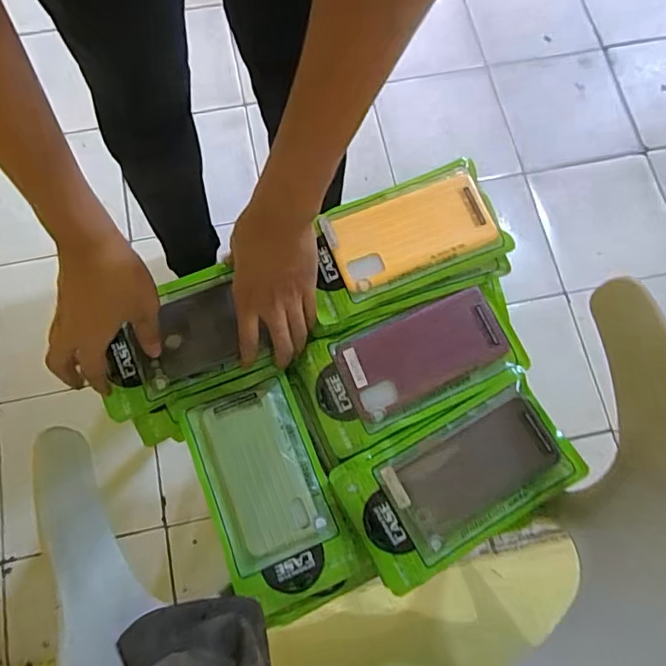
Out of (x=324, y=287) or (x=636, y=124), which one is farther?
(x=636, y=124)

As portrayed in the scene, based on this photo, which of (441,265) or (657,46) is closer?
(441,265)

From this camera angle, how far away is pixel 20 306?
1102 millimetres

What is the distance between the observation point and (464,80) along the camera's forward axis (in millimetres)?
1272

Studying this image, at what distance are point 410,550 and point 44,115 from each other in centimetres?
43.4

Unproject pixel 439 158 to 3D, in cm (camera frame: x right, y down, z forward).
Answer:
(25.8, -42.1, 124.5)

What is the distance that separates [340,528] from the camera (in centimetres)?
48.3

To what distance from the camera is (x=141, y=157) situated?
2.136 ft

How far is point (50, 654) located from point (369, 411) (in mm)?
849

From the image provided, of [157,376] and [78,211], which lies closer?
[78,211]

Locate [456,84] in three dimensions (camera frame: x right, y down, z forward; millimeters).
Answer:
(306, -615, 1274)

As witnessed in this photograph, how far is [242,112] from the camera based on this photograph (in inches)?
47.19

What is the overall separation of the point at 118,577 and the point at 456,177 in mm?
465

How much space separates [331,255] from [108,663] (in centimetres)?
36.5

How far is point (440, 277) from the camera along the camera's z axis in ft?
1.683

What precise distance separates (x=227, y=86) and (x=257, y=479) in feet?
3.380

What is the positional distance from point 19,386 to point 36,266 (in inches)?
10.34

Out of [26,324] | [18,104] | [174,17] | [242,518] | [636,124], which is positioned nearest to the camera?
[18,104]

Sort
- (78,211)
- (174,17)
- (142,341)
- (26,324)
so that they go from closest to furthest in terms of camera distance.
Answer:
(78,211) < (142,341) < (174,17) < (26,324)

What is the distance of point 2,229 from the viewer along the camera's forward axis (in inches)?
43.37

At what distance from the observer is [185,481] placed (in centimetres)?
98.5

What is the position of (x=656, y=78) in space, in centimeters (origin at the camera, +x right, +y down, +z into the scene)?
(77.8, -61.3, 124.0)

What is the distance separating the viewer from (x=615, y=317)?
427 mm
